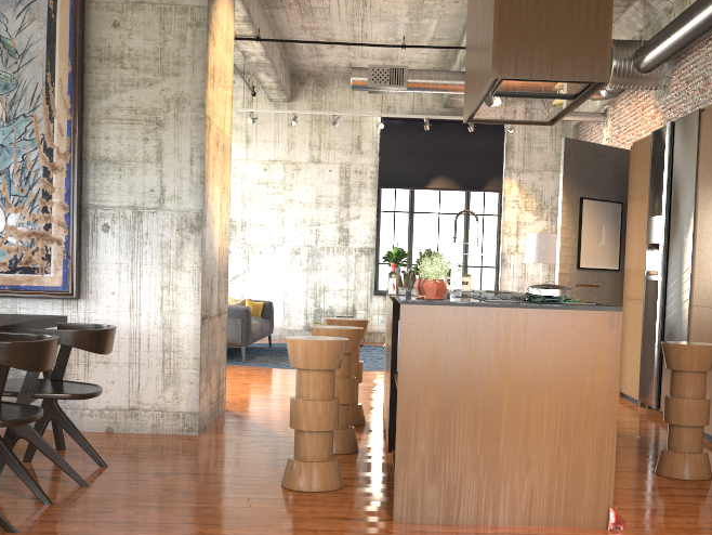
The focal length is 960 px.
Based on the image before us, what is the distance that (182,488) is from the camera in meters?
6.02

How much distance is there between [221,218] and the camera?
8942 mm

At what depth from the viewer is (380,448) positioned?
7576 millimetres

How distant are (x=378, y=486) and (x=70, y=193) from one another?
3628 millimetres

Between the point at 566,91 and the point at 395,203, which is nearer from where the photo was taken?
the point at 566,91

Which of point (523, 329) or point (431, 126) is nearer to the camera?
point (523, 329)

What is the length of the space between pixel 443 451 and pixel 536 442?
20.7 inches

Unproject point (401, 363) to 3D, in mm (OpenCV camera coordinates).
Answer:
(257, 536, 5334)

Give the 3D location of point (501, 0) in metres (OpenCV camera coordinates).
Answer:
(0.81, -1.47, 5.40)

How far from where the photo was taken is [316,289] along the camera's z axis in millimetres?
19151

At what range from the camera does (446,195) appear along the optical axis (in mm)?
19221

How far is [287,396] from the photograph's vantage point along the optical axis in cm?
1053

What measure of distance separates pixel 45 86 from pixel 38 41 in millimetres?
356

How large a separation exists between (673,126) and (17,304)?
255 inches

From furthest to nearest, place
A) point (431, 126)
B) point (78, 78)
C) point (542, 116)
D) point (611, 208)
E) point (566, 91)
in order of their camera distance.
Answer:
point (431, 126) > point (611, 208) > point (78, 78) > point (542, 116) > point (566, 91)

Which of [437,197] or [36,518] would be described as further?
[437,197]

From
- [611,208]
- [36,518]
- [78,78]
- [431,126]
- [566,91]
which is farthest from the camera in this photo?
[431,126]

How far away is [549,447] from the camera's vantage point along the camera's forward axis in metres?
5.32

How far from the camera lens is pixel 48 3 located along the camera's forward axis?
7949mm

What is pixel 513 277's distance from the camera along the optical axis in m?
19.1

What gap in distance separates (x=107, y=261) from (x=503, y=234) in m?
12.2

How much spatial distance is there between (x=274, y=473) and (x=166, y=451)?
113 centimetres

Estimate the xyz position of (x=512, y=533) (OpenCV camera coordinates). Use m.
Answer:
(0.86, 1.46, 5.17)
